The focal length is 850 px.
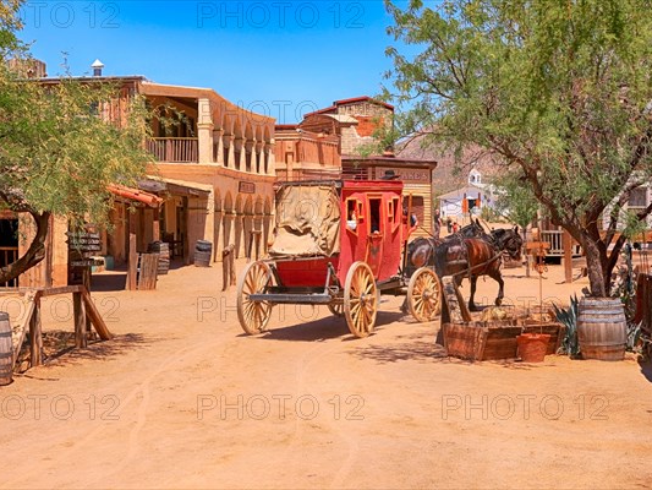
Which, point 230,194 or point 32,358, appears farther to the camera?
point 230,194

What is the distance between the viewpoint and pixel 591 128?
1163 cm

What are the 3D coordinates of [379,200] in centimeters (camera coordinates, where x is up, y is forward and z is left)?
(80, 1532, -97)

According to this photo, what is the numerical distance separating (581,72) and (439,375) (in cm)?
445

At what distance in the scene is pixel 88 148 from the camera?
11349mm

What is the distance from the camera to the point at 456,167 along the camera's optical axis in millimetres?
13320

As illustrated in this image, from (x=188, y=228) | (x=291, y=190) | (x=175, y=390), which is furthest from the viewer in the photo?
(x=188, y=228)

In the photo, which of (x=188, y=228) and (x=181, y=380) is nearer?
(x=181, y=380)

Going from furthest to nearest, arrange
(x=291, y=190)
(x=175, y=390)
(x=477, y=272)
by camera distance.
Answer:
(x=477, y=272) → (x=291, y=190) → (x=175, y=390)

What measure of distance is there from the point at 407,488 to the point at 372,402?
314 cm

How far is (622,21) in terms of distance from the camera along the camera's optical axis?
416 inches

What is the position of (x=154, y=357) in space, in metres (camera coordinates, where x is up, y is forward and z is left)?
(-1.68, 12.73, 2.57)

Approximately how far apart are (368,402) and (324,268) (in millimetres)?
5171

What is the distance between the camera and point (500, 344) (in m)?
12.0

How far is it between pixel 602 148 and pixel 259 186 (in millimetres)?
29424

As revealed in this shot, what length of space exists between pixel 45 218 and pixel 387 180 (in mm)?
6332

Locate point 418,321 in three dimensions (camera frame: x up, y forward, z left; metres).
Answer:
(-1.46, 16.25, -1.77)

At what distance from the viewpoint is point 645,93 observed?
10975 mm

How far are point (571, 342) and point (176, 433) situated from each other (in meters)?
6.41

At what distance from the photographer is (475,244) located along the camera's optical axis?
56.8 feet

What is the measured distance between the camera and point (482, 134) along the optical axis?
38.1 feet

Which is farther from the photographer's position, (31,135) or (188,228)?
(188,228)

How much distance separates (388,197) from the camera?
51.1 feet
